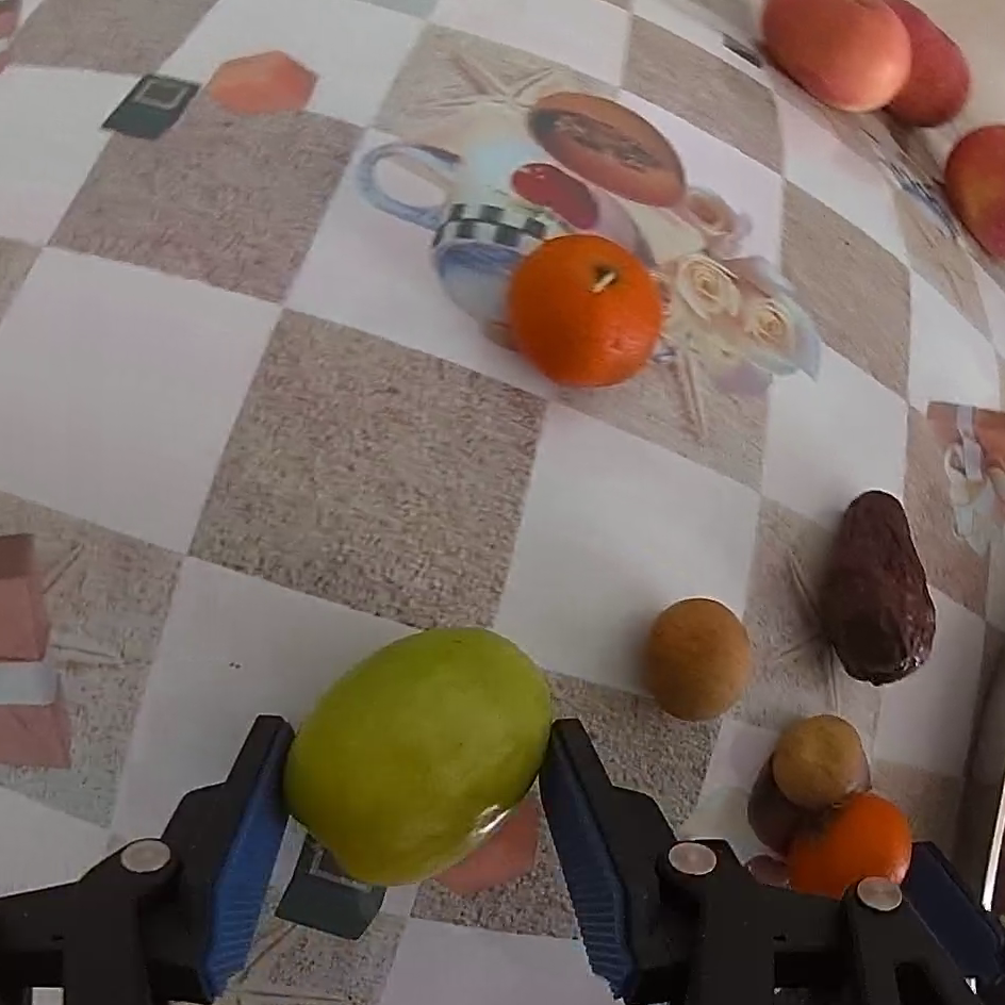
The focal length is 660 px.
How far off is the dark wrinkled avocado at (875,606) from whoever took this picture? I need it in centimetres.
About 13.2 centimetres from the camera.
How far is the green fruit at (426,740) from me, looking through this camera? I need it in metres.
Its depth is about 0.099 metres.
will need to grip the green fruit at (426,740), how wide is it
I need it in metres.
Best guess: 0.047 metres.
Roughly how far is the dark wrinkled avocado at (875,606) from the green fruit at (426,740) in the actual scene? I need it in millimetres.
About 119 millimetres.
